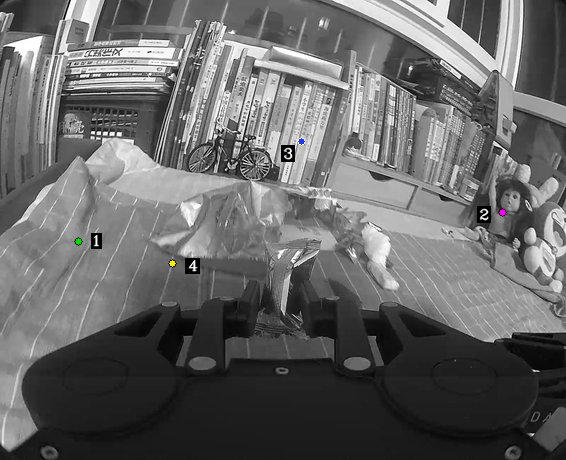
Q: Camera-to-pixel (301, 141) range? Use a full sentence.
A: Pixel (301, 141) appears at a camera distance of 549 millimeters.
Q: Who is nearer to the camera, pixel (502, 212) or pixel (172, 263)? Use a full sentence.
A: Out of pixel (502, 212) and pixel (172, 263), closest to the camera is pixel (172, 263).
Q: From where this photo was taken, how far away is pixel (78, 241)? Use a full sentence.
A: Seen from the camera, pixel (78, 241) lies at a depth of 199 millimeters.
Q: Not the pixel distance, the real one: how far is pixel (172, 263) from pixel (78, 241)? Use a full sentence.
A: In the real scene, pixel (172, 263) and pixel (78, 241) are separated by 99 millimeters, point to point.
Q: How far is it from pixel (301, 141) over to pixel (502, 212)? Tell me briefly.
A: Straight-line distance, pixel (301, 141) to pixel (502, 212): 596 millimeters.
